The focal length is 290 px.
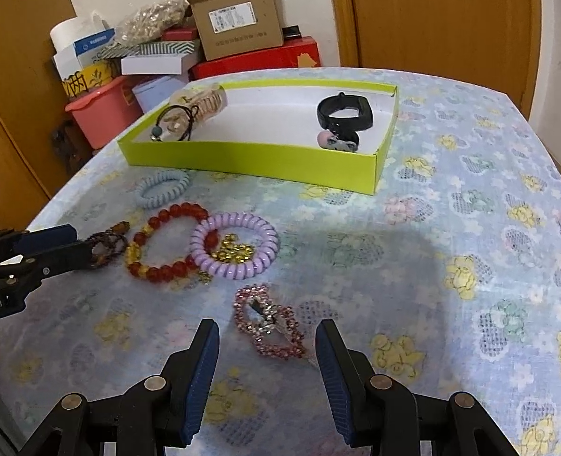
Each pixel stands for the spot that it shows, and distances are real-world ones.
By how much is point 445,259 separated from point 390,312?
0.05 m

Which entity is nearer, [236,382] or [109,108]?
[236,382]

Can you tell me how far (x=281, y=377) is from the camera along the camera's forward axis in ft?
0.40

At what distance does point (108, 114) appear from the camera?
76.4cm

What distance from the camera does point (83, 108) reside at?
717mm

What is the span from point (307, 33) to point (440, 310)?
3.366 feet

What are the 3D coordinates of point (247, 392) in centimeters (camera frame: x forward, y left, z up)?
(11.7, 1.5, -7.6)

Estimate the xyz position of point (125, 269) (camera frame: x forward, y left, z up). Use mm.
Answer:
(185, 112, -28)

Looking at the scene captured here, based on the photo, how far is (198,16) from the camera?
0.67 metres

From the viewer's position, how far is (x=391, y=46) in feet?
2.69

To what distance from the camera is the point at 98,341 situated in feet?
0.48

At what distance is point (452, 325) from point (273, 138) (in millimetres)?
222

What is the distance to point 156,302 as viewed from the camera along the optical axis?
0.527 feet

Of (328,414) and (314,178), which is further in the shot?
(314,178)

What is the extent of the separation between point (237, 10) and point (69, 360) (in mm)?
908

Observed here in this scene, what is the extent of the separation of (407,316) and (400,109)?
25.1 centimetres

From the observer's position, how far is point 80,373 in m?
0.13

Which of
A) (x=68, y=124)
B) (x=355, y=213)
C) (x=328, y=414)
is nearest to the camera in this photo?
(x=328, y=414)

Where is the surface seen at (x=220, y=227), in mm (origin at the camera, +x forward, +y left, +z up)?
(191, 40, 1)

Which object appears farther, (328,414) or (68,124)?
(68,124)

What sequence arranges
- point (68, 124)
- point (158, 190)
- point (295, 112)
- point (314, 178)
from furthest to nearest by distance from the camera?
point (68, 124) > point (295, 112) > point (158, 190) > point (314, 178)

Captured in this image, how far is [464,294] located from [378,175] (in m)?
0.10

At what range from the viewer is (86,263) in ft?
0.56
